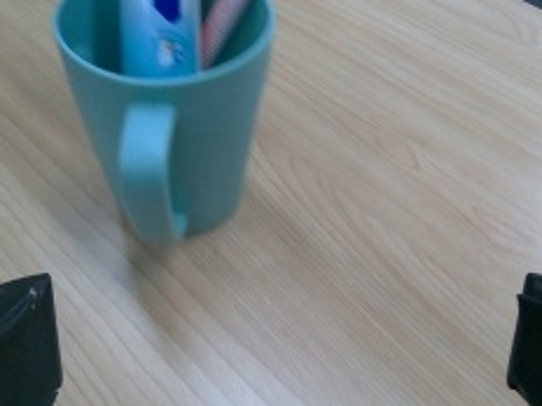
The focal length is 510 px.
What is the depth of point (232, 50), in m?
0.24
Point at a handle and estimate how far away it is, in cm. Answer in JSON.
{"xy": [148, 120], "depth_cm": 18.0}
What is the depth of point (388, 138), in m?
0.31
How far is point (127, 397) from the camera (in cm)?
21.6
